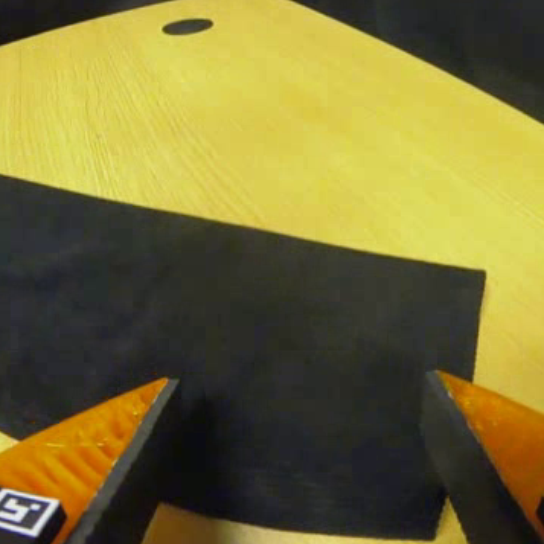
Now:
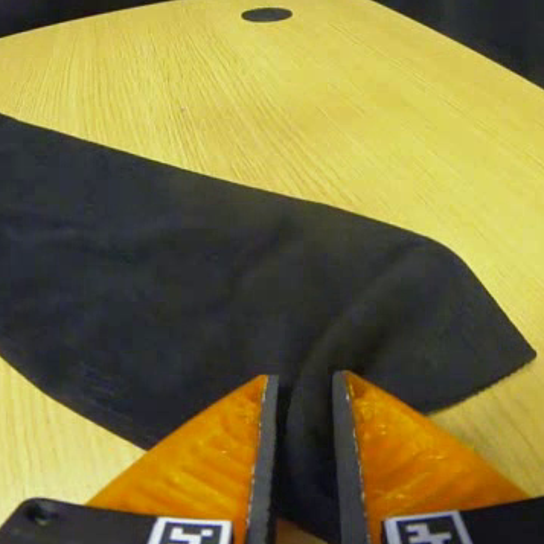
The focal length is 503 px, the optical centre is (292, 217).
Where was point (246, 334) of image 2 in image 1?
[156, 352]
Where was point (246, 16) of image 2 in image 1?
[167, 29]
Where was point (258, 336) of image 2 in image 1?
[167, 352]
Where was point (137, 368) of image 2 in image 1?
[64, 400]
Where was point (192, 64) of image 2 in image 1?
[111, 86]
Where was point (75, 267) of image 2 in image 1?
[2, 305]
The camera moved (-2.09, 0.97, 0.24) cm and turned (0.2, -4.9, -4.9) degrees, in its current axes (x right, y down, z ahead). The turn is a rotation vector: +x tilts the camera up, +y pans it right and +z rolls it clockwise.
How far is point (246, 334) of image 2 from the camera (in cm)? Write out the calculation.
Match in image 1: (156, 352)
Lens distortion: too large to triangulate
Depth by eye ≈ 16.6 cm
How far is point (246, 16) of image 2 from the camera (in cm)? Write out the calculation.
Match in image 1: (167, 29)
Lens distortion: too large to triangulate
Depth by eye ≈ 45.8 cm
